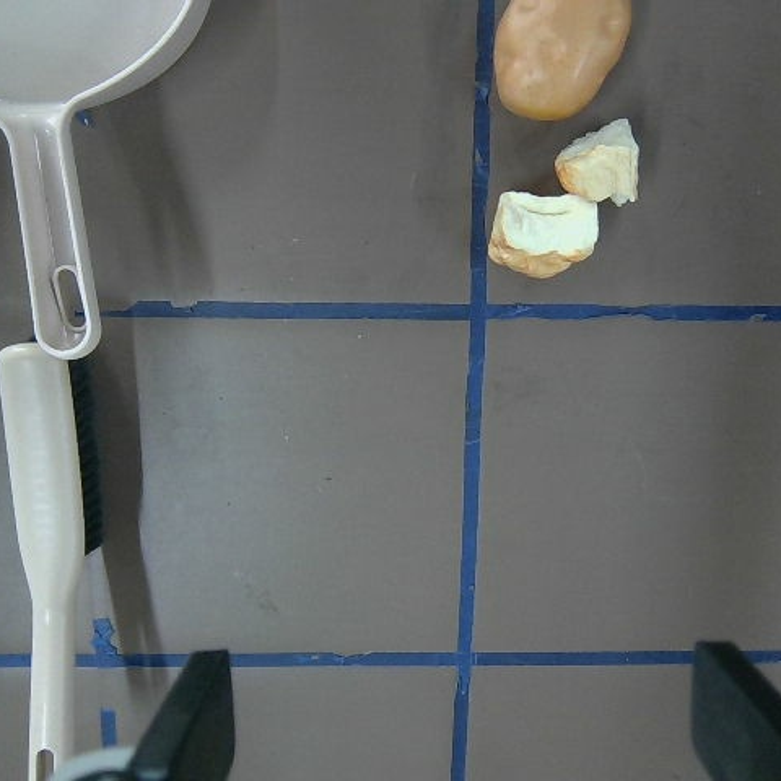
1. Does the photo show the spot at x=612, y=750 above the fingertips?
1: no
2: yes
1: no
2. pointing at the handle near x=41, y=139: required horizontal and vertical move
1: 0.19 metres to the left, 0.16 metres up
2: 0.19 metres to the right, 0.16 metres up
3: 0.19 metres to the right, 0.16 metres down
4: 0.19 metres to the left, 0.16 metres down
1: 0.19 metres to the left, 0.16 metres up
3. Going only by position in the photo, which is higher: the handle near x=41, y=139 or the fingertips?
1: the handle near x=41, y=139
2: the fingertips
1: the handle near x=41, y=139
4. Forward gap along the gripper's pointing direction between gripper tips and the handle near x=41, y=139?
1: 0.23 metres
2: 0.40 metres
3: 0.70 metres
1: 0.23 metres
